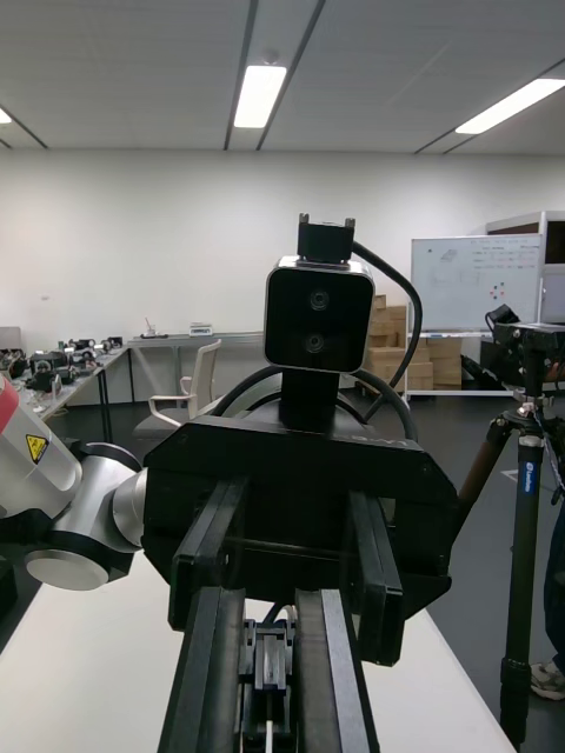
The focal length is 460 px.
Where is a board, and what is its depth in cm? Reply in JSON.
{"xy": [452, 284], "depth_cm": 465.0}
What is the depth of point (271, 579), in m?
0.171
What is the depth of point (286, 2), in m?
2.378
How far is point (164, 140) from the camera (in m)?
4.477
